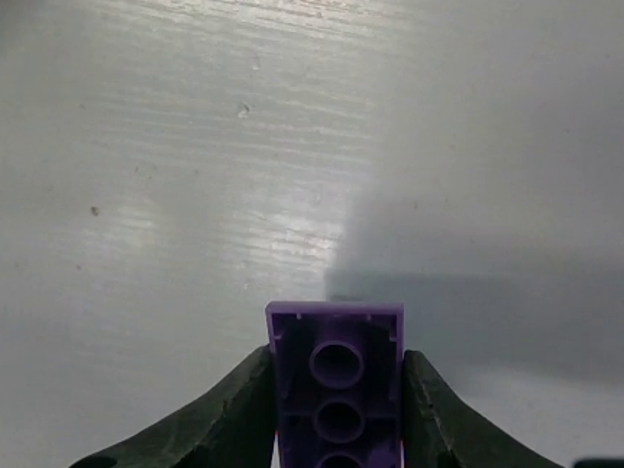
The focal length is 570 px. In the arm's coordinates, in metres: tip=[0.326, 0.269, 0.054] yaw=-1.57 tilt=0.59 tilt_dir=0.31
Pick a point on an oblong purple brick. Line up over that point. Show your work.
Oblong purple brick: at (338, 439)
Going straight down, the gripper lands at: (339, 363)
Offset right in the picture ~ 0.003 m
Offset up in the picture ~ -0.014 m
Picture right, in the arm's axes = (cos(yaw), sin(yaw)) = (cos(-1.57), sin(-1.57)) = (0.001, -1.000)
Picture up, in the arm's axes = (-sin(yaw), cos(yaw)) = (1.000, 0.001)
Move = offset right * picture right + offset up * picture up = 0.003 * (0.001, -1.000) + (-0.014) * (1.000, 0.001) = (-0.014, -0.003) m
Target = tip + move = (0.326, 0.269) + (-0.014, -0.003) = (0.312, 0.266) m
Distance to move = sqrt((-0.014)**2 + (-0.003)**2) = 0.014 m
Lined up to begin with (within 0.02 m)? 0.014 < 0.02, so yes
